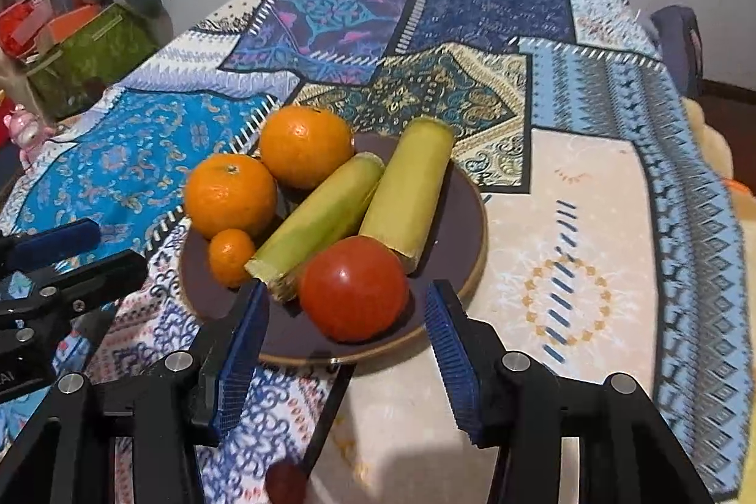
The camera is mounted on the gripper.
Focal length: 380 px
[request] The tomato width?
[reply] 4.9 cm.
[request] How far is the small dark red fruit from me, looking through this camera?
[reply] 13.4 cm.
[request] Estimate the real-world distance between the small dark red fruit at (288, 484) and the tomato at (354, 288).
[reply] 9.8 cm.
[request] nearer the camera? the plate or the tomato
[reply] The tomato.
